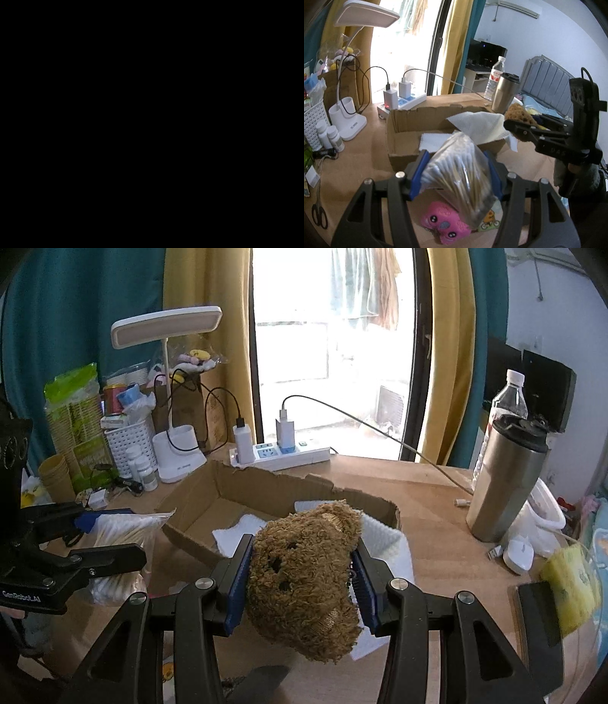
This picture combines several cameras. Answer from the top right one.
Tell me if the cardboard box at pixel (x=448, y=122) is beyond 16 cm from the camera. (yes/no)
Yes
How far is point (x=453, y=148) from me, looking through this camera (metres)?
0.105 m
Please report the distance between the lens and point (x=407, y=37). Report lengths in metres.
1.152 m
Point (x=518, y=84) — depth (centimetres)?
37.3 cm
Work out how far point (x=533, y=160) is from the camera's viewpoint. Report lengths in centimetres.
28.1 cm
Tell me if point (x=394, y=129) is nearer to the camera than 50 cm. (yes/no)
Yes
